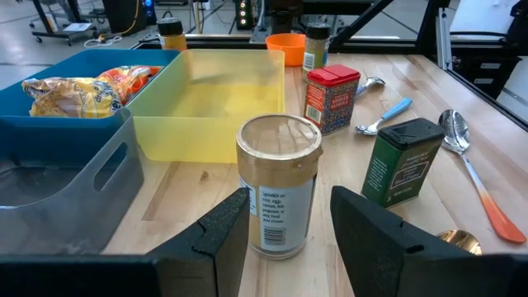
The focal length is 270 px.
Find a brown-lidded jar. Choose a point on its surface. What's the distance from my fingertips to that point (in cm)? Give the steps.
Where the fingertips would meet: at (291, 198), depth: about 11.0 cm
Brown-lidded jar: at (279, 194), depth: about 17.9 cm
Forward = object depth - fingertip depth = 17.9 - 11.0 = 6.9 cm
Right of the fingertips: about -0.2 cm
Down from the fingertips: about 1.0 cm
Straight-line distance = sqrt(forward^2 + right^2 + down^2) = sqrt(6.9^2 + (-0.2)^2 + 1.0^2) = 7.0 cm
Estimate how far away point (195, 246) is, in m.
0.061
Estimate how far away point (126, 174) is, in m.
0.267
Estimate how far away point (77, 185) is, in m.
0.193
